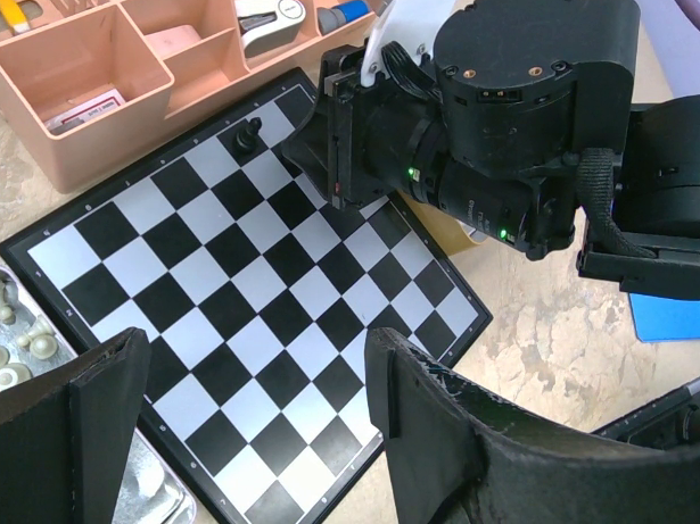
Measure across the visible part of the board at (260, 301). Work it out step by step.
Real span ≈ 27.8 cm
Opposite edges: (147, 157), (378, 451)
Apparent span = √((378 − 147)² + (451 − 157)²) = 374 px
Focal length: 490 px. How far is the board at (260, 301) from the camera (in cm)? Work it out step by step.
Distance from the camera = focal length × real span ÷ apparent span = 490 × 27.8 ÷ 374 = 36.4 cm
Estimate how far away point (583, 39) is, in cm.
16.6
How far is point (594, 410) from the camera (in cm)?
47.6
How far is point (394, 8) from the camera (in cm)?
23.8
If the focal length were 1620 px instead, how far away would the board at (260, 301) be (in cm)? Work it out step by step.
Distance from the camera = focal length × real span ÷ apparent span = 1620 × 27.8 ÷ 374 = 120.4 cm
